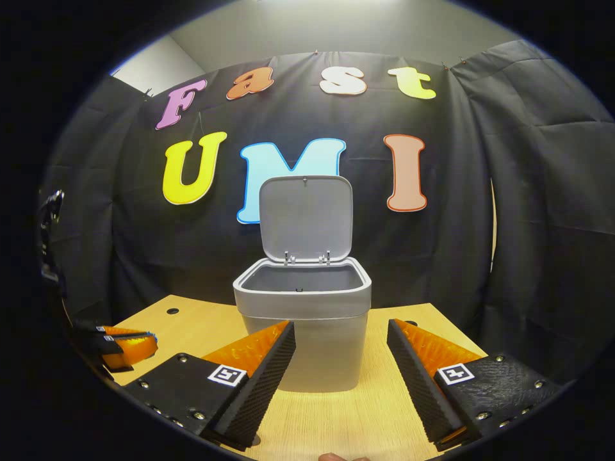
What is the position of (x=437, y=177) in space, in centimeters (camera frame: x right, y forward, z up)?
(44.1, 57.7, 21.8)

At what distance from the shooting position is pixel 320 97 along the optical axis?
595 mm

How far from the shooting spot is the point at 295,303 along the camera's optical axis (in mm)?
239

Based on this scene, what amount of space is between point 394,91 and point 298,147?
47.4cm

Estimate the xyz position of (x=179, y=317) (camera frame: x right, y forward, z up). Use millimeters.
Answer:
(-468, 554, -332)

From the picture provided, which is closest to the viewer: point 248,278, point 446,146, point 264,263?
point 248,278

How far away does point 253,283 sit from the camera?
1.115ft

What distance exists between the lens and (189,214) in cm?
65.7

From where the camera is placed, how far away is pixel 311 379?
261 millimetres

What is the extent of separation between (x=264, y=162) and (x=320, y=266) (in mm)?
408

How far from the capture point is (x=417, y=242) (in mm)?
624

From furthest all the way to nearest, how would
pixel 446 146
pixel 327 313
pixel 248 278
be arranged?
1. pixel 446 146
2. pixel 248 278
3. pixel 327 313

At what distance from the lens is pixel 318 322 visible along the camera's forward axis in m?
0.24

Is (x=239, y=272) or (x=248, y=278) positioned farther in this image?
(x=239, y=272)

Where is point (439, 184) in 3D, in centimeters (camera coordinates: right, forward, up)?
(44.7, 58.1, 19.0)

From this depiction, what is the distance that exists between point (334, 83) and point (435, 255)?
2.789ft

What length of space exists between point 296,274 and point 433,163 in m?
0.60

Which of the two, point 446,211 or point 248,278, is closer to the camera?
point 248,278

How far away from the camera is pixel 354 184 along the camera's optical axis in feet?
1.94

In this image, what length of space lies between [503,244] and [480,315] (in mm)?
358

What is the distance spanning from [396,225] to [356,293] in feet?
1.49

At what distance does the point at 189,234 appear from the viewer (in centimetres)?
66.7

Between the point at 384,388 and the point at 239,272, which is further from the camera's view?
the point at 239,272
